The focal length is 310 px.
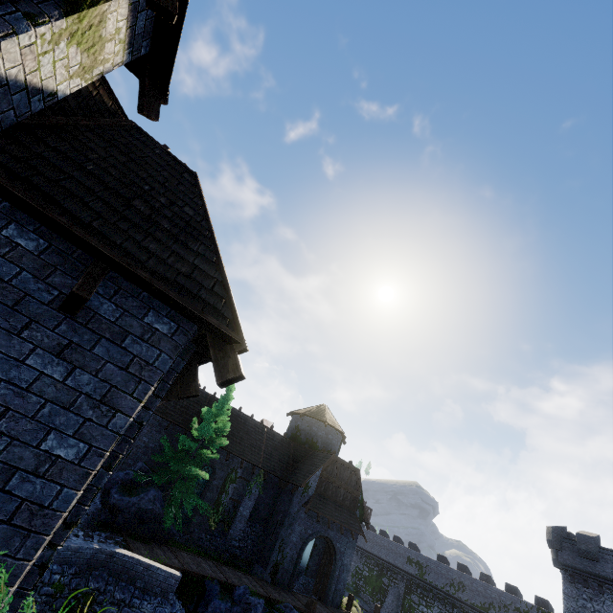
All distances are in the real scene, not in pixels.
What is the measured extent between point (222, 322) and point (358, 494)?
27.2m

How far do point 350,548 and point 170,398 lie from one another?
25521 millimetres

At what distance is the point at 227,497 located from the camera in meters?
22.6

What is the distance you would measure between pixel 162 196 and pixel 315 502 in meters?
24.4

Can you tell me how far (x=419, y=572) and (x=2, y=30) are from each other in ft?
180

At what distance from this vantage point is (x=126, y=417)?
3322 mm

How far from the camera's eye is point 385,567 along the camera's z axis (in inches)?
1715

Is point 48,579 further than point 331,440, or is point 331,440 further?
point 331,440

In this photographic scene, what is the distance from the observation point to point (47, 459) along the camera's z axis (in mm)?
2879

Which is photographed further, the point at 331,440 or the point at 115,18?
the point at 331,440

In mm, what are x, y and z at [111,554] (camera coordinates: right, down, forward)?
(-7572, 9618, 11906)

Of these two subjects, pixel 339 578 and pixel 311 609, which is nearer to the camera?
pixel 311 609

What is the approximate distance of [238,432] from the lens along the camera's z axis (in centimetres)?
2489

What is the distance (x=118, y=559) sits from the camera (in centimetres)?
1199

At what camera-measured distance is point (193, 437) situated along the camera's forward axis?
2239 centimetres

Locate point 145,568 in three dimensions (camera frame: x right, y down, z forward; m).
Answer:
(-6.47, 10.50, 12.29)

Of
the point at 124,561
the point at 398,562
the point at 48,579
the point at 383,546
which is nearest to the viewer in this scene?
the point at 48,579

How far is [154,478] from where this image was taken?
17.8 m

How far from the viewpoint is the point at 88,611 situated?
10.8 m

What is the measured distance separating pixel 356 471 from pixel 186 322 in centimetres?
2657

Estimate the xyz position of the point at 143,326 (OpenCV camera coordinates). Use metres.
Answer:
(-1.93, 0.23, 3.62)

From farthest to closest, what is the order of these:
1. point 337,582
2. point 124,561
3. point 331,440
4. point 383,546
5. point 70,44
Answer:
point 383,546
point 331,440
point 337,582
point 124,561
point 70,44

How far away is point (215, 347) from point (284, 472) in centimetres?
2550
